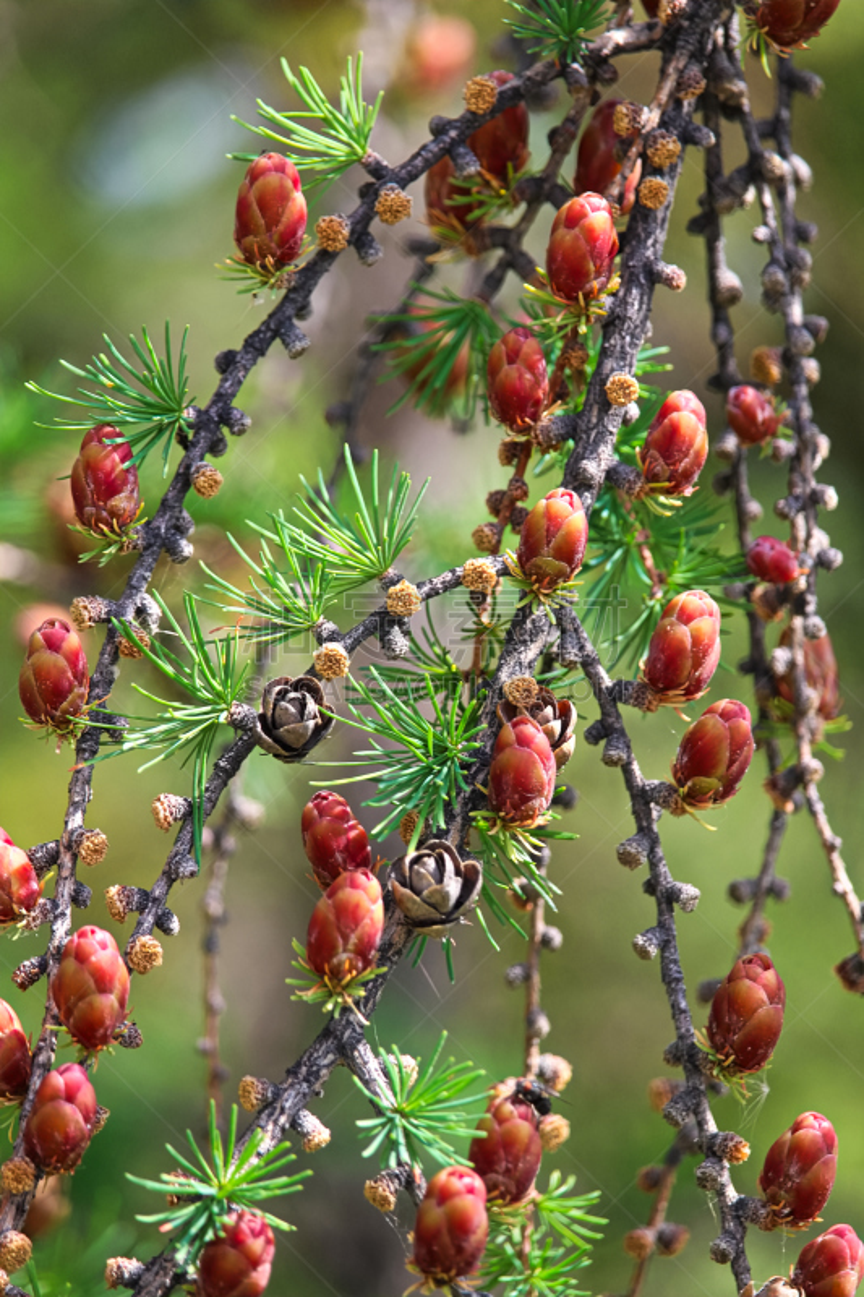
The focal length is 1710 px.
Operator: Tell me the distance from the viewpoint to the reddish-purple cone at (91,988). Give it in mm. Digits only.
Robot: 269
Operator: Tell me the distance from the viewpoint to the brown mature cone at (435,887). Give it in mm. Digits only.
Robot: 270
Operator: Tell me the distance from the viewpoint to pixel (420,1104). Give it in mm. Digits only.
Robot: 274
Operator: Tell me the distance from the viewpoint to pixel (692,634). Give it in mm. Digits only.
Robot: 296
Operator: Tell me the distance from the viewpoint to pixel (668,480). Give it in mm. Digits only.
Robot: 308
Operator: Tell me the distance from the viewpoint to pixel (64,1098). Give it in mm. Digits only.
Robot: 265
